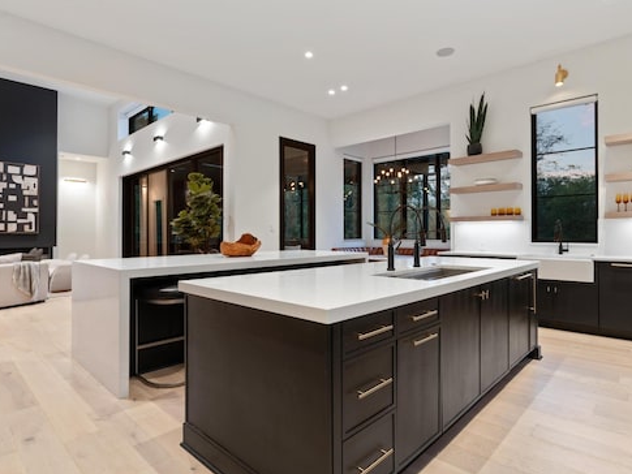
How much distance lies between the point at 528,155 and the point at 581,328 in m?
2.26

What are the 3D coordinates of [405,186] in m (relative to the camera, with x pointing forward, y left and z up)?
(7.24, -1.76, 0.98)

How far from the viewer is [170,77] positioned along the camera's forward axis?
5.03m

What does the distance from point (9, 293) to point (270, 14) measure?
555 cm

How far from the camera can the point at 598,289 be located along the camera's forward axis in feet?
13.0

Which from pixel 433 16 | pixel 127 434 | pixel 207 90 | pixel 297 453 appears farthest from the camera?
pixel 207 90

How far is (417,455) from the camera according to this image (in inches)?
68.1

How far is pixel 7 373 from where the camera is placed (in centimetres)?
312

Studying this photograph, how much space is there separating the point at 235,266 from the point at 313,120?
4.84 meters

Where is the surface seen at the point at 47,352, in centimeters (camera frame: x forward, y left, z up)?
(366, 257, -111)

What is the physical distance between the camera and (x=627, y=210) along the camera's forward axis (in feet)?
13.5

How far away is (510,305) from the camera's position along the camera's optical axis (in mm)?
2744

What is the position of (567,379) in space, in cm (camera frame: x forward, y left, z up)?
(285, -194, -110)

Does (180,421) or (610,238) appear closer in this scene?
(180,421)

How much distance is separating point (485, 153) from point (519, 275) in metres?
2.87

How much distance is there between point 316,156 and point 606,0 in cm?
463

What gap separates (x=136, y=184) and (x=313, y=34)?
6.68 m

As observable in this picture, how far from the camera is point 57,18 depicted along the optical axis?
153 inches

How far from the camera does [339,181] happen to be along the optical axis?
7512mm

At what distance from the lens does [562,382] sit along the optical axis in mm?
2798

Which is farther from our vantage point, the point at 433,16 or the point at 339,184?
the point at 339,184

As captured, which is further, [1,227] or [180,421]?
[1,227]

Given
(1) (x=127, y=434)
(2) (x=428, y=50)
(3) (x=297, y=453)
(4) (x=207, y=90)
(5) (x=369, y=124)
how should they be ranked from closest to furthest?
(3) (x=297, y=453)
(1) (x=127, y=434)
(2) (x=428, y=50)
(4) (x=207, y=90)
(5) (x=369, y=124)
